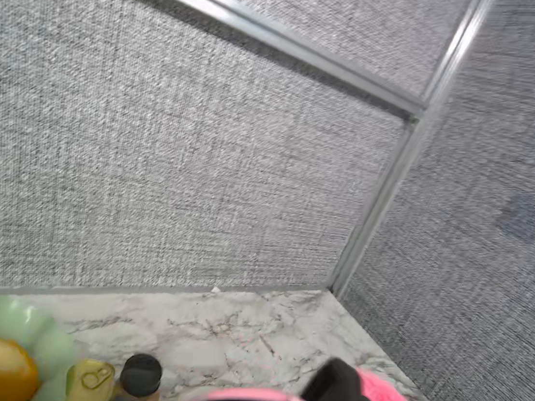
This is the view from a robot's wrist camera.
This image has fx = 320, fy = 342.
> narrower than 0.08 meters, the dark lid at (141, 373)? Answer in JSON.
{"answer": true}
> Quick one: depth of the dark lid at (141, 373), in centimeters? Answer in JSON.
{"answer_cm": 34.4}
